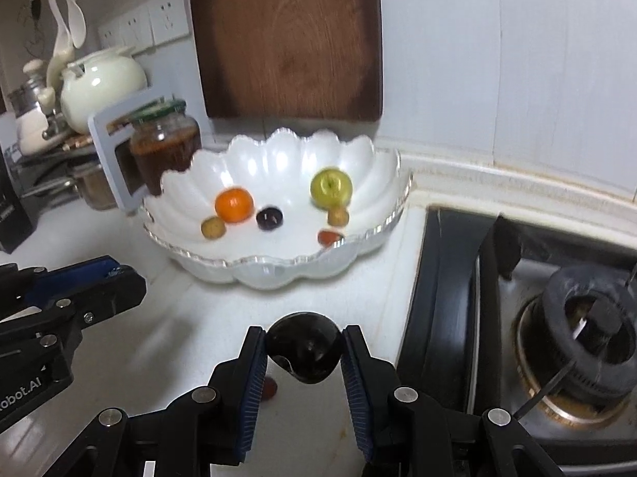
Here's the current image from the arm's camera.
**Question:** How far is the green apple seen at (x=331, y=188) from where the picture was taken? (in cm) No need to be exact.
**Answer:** 34 centimeters

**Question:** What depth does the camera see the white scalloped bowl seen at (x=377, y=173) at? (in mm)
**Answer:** 365 millimeters

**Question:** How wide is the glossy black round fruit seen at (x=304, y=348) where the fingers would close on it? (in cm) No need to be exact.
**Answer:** 3 centimeters

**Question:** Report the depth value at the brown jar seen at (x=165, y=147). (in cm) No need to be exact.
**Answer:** 37 centimeters

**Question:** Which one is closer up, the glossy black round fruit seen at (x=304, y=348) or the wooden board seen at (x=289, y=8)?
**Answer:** the glossy black round fruit

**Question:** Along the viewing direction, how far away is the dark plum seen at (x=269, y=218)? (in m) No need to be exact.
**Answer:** 0.34 meters

